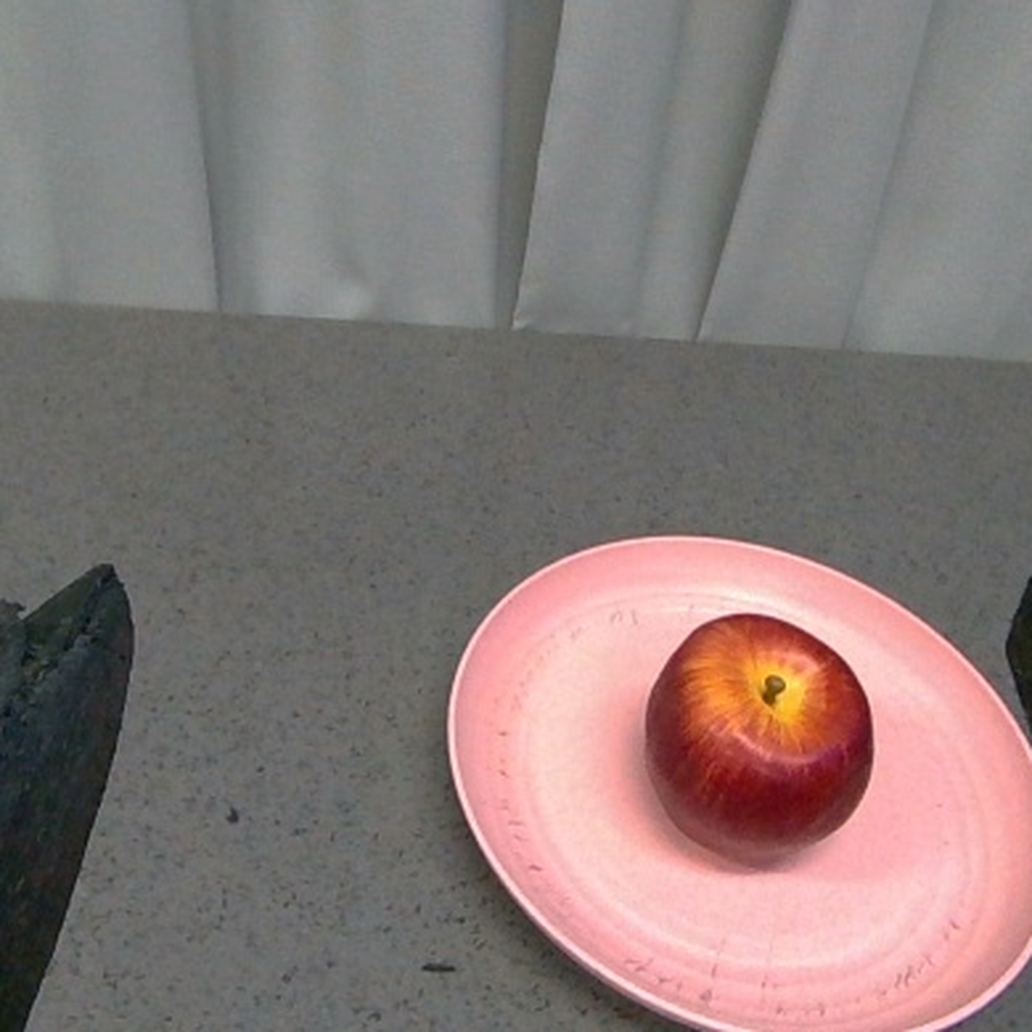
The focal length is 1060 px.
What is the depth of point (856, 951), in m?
0.357
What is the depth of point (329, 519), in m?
0.534
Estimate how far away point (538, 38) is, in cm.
61.6
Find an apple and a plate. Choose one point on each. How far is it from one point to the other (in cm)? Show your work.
Apple: pixel (758, 747), depth ≈ 34.5 cm
Plate: pixel (898, 924), depth ≈ 36.4 cm
Difference across the image ≈ 8.8 cm
Depth difference = 36.4 − 34.5 = 1.9 cm
Distance = √(difference across the image² + depth difference²) = √(8.8² + 1.9²) = 9.0 cm
